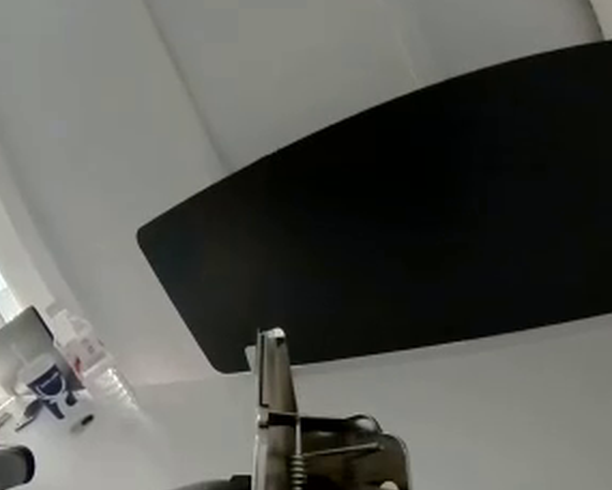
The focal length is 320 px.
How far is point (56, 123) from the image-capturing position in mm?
508

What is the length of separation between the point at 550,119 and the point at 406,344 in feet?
0.832

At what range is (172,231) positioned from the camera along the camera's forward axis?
0.378 metres

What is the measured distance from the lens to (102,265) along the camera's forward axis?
57.8 centimetres

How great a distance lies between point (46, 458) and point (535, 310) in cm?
83.1

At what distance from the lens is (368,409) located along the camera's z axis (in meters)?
0.301

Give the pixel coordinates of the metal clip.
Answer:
(265,379)

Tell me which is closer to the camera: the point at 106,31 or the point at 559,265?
the point at 559,265

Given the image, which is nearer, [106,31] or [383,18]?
[383,18]

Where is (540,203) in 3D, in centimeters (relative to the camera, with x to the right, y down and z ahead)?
(20.2, -4.3, 25.6)

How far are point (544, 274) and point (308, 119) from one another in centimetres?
31.4

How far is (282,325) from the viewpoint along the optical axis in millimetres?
376

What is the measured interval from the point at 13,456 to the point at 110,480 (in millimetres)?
269

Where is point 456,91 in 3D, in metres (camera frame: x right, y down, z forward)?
(0.122, -0.128, 0.253)

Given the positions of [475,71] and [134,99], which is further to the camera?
[134,99]

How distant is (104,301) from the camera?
1.991ft

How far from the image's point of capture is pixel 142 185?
0.498 m

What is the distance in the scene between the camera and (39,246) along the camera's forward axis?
626 millimetres
